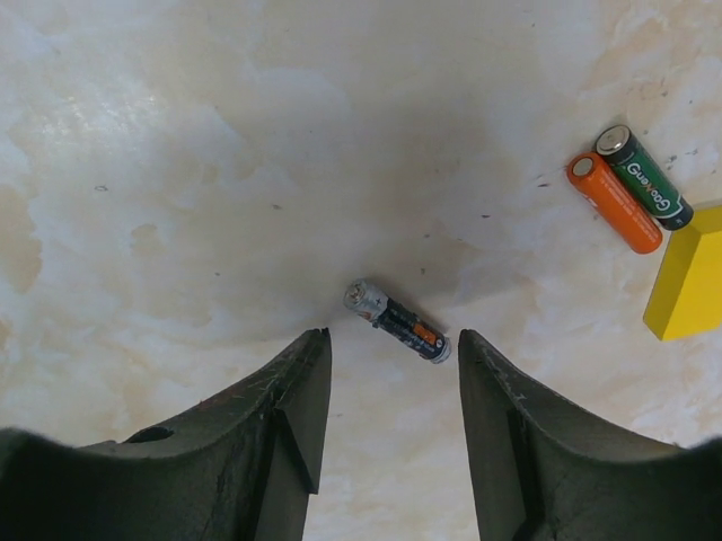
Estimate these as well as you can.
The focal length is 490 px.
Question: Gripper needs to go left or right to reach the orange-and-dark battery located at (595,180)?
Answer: right

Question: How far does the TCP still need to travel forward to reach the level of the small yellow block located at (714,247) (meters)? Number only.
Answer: 0.027

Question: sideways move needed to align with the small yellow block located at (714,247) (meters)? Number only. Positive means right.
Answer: 0.104

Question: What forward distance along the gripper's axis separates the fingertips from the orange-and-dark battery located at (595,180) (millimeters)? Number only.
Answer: 24

